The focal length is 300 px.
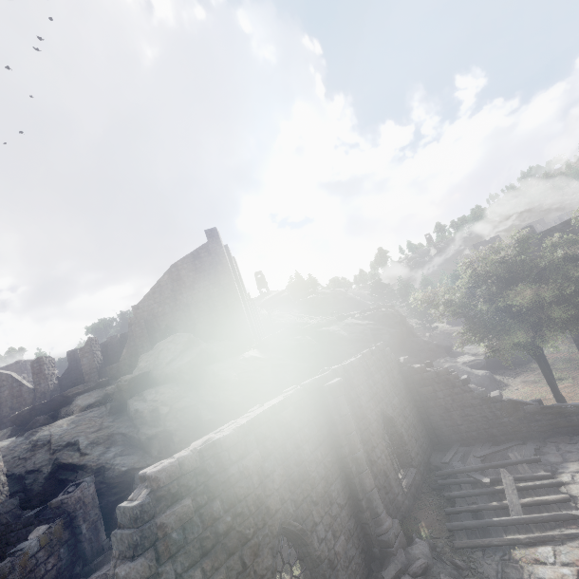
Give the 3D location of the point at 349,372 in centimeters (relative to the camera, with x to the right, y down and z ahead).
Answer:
(272, 383, 1386)

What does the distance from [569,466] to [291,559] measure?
39.4 feet

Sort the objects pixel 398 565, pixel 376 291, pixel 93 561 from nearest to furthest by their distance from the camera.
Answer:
pixel 398 565
pixel 93 561
pixel 376 291

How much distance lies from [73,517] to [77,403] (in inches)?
481

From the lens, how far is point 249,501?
7.43 meters

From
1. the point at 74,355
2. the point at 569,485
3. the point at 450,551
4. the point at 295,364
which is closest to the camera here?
the point at 450,551

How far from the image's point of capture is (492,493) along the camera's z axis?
1202 cm

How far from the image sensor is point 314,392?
36.6 feet

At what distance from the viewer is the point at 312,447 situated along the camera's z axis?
32.8ft

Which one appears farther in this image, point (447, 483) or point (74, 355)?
point (74, 355)

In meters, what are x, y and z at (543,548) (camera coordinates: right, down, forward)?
(7.81, 8.01, 9.45)

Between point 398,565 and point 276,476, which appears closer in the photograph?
point 276,476

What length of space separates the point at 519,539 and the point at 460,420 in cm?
794

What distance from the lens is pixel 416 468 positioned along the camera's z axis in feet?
48.8

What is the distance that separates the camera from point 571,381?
23.2 m

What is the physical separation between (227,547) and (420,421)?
1470cm

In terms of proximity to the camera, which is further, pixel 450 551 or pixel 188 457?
pixel 450 551

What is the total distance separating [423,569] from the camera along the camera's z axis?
9.38 meters

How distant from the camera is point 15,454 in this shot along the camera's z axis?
19193mm

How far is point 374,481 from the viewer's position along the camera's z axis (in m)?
11.4

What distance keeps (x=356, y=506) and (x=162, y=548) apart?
7228mm

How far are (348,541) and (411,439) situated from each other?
25.2ft

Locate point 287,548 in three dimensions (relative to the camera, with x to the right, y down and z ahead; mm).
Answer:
(-122, 11077, 12844)
